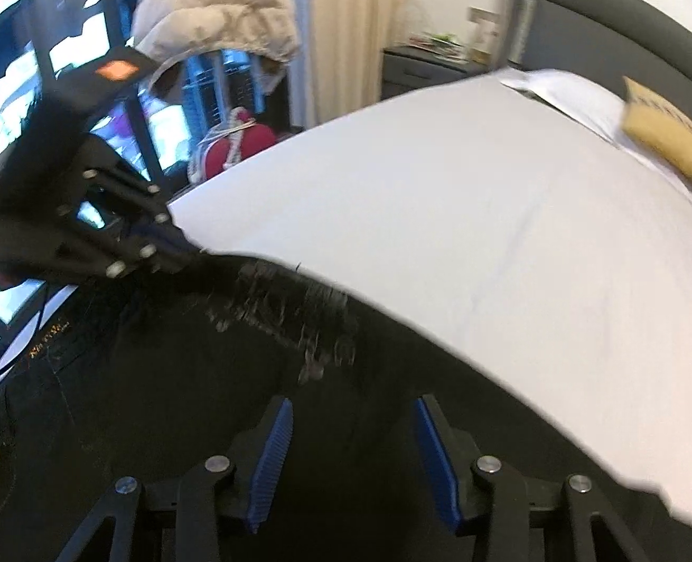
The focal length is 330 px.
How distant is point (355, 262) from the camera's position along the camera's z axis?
272mm

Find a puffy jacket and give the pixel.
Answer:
[213,9]

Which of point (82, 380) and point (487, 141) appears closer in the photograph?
point (82, 380)

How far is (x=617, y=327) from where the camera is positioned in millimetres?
232

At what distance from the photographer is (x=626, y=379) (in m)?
0.195

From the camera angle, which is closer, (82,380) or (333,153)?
(82,380)

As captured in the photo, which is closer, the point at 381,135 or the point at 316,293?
the point at 316,293

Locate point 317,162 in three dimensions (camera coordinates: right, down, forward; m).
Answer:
(-0.037, -0.150, 0.394)

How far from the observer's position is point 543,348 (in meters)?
0.216

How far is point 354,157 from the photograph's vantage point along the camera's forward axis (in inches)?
15.92

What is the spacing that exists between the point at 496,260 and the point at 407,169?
0.171 meters

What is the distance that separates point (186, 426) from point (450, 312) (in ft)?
0.665

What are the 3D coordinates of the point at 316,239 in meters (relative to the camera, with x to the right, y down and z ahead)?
(-0.026, -0.037, 0.291)

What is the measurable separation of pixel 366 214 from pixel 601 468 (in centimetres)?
30.4

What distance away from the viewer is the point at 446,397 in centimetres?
18.8

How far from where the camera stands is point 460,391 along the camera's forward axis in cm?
19.0

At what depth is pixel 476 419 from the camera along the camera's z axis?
0.584 feet

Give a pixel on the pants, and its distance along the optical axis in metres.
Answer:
(139, 401), 0.175 metres

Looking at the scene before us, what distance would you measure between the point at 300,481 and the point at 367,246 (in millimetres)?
198
